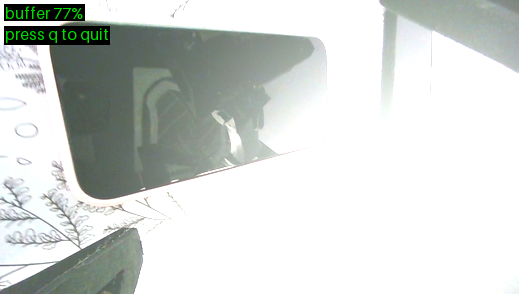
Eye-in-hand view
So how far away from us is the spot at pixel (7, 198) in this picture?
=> About 9.8 cm from the camera.
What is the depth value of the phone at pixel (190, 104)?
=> That's 12.4 cm.
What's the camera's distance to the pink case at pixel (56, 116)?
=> About 9.6 cm.
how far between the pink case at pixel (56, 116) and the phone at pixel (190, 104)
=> I get 5.1 cm.
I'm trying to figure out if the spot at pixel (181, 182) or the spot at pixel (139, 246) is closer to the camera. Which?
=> The spot at pixel (139, 246) is closer.
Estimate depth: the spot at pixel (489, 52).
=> It's roughly 6.4 cm from the lens.
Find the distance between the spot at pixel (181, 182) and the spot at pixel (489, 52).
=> My estimate is 11.7 cm.
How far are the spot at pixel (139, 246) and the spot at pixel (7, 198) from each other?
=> They're about 5.3 cm apart.
